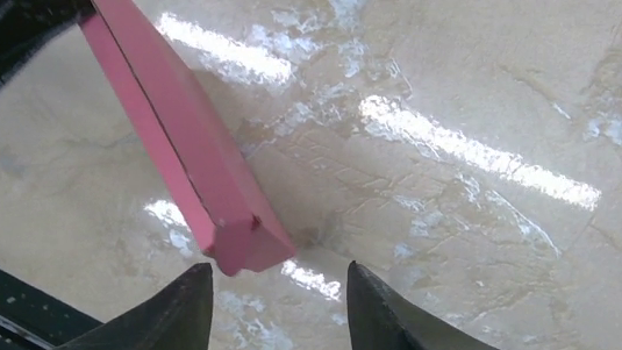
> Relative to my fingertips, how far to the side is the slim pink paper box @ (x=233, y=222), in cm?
left by 1.7
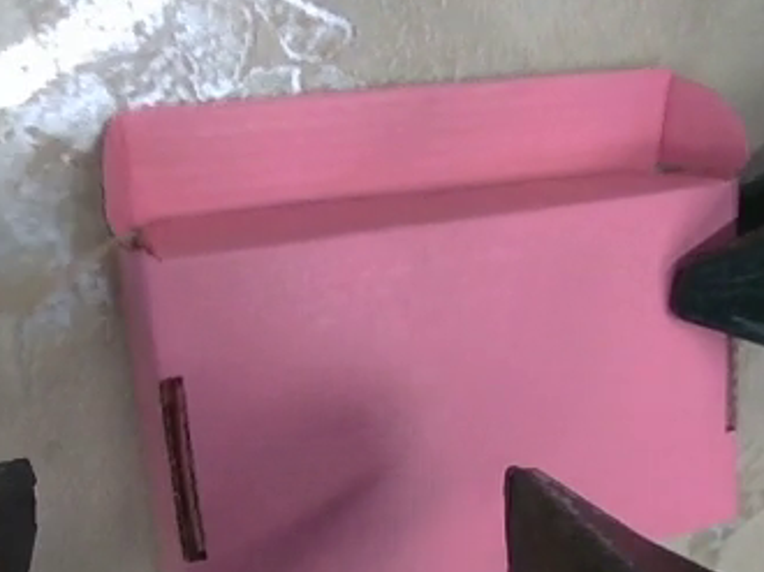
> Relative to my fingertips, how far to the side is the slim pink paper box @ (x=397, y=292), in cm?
right by 2.4
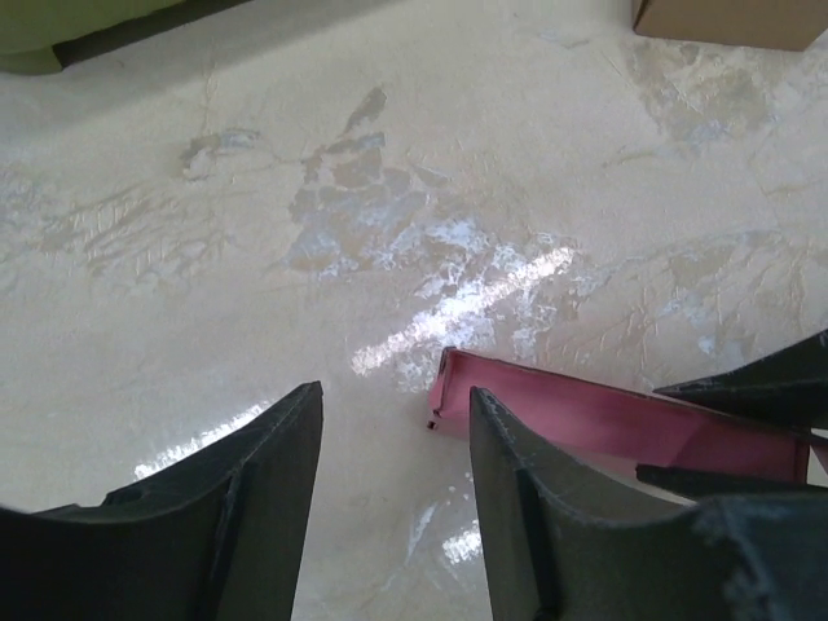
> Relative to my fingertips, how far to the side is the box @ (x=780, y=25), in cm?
right by 21.9
